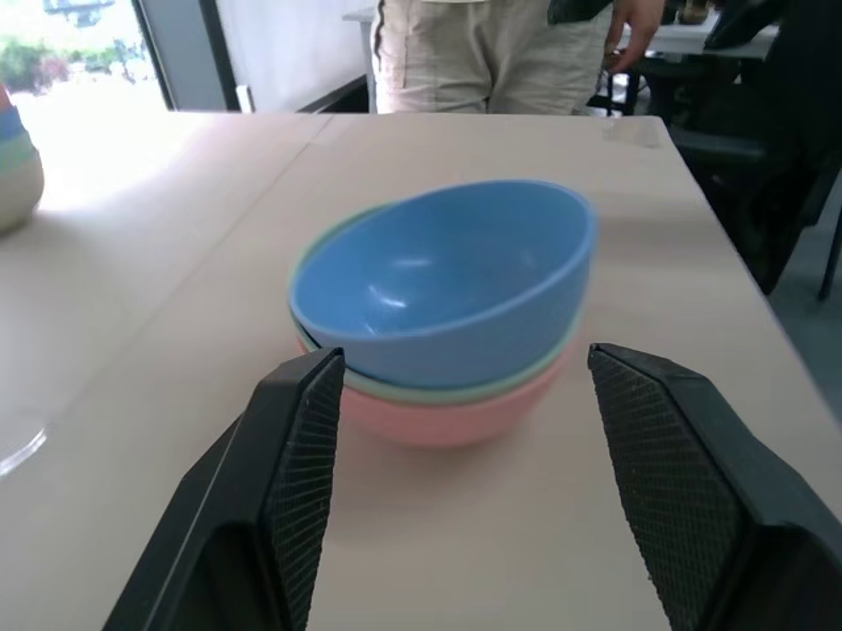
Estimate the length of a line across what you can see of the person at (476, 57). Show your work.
True size ≈ 43.3 cm
Endpoints: (372, 57), (638, 57)
Size in the image = 638 − 372 = 266 px
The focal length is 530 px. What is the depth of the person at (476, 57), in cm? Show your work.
Depth = focal length × true size / size in the image = 530 × 43.3 / 266 = 86.3 cm
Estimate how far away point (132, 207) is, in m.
0.48
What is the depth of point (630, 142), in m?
0.53
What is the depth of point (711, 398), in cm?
7.3
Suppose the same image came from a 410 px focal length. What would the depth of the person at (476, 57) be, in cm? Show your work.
Depth = focal length × true size / size in the image = 410 × 43.3 / 266 = 66.7 cm
